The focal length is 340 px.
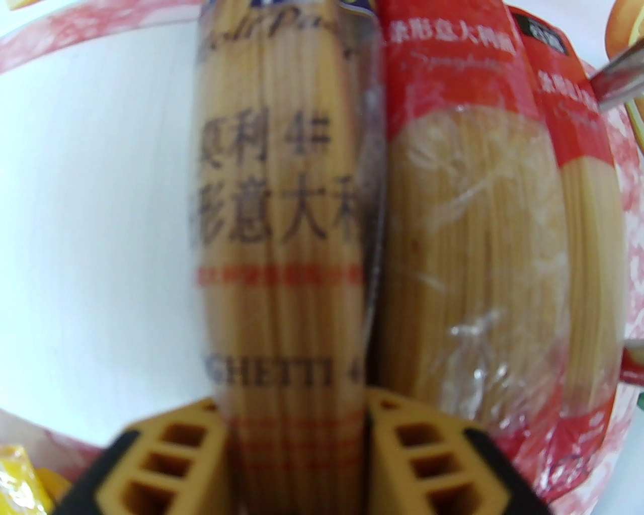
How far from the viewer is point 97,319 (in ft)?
0.36

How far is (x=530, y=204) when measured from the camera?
0.283ft

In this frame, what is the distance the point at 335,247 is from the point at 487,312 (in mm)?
54

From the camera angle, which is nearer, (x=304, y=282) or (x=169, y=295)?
(x=304, y=282)

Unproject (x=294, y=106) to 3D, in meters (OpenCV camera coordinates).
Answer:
(-0.001, -0.028, 0.064)

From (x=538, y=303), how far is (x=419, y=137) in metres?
0.06

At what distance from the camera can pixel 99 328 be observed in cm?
11.0

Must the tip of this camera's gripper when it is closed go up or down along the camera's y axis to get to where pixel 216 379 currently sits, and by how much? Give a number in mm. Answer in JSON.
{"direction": "up", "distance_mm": 21}

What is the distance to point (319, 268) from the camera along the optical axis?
0.06m

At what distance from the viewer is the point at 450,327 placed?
85mm

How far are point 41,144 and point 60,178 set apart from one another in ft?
0.09

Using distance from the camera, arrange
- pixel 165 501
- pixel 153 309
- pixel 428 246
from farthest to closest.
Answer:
1. pixel 153 309
2. pixel 428 246
3. pixel 165 501

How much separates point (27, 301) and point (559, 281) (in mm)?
210

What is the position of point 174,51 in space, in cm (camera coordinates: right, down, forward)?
(-5.8, -8.7, 12.5)

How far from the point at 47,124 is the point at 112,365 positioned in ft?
0.38

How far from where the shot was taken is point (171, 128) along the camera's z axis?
121mm

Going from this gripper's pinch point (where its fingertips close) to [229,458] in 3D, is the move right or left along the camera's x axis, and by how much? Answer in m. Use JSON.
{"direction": "left", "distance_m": 0.019}

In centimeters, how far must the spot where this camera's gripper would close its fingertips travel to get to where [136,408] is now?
7.2

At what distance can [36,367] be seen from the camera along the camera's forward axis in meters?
0.10

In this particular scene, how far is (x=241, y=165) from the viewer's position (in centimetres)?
6.4

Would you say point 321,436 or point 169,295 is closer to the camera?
point 321,436

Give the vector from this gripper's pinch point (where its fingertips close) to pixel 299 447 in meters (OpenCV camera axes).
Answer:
(-0.003, -0.006, -0.029)

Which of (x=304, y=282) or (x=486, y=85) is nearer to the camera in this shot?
(x=304, y=282)

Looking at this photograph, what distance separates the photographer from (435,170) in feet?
0.30

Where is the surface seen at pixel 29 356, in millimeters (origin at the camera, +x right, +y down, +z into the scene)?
(-124, 52, 105)

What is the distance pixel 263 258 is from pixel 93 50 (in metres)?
0.15

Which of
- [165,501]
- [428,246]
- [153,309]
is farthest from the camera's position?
[153,309]
